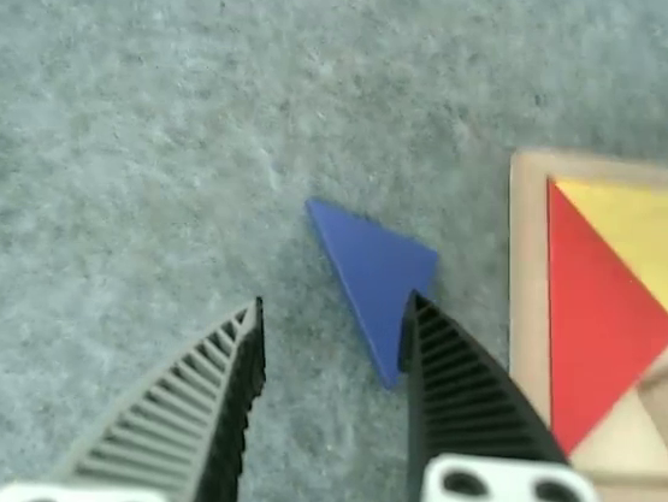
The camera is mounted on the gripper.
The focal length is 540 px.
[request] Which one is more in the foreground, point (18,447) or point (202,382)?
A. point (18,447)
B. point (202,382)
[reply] B.
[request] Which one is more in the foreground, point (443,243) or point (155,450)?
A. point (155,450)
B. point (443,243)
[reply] A.
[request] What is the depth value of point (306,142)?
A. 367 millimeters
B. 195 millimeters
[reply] B.
